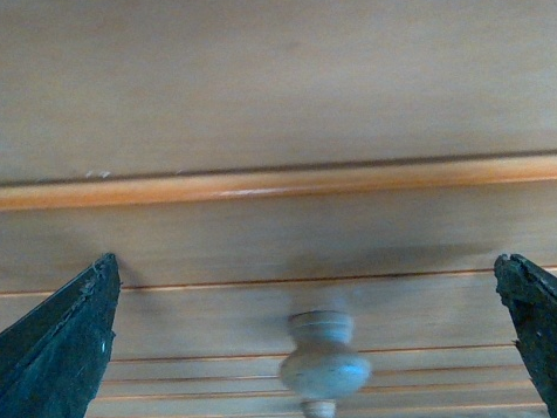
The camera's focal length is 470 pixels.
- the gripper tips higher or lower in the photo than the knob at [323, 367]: higher
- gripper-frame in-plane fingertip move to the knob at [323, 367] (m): right by 0.008, down by 0.045
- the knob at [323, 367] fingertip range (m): 0.046
